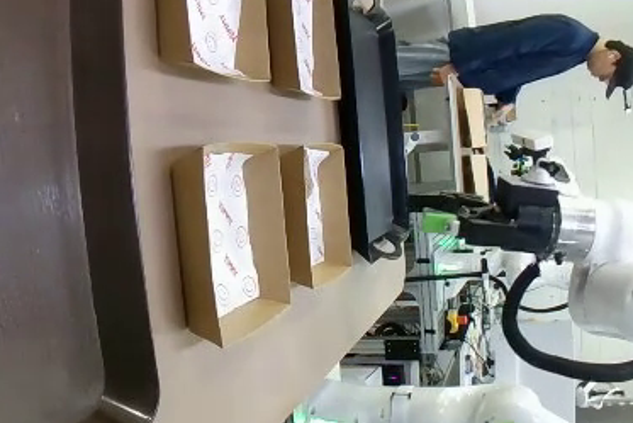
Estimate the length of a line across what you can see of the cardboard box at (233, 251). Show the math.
True span ≈ 15.4 cm
Opposite edges: (223, 145), (241, 336)
Span in the image = √((241 − 223)² + (336 − 145)²) = 192 px
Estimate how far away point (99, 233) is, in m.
0.33
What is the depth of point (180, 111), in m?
0.44
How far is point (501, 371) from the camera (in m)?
2.75
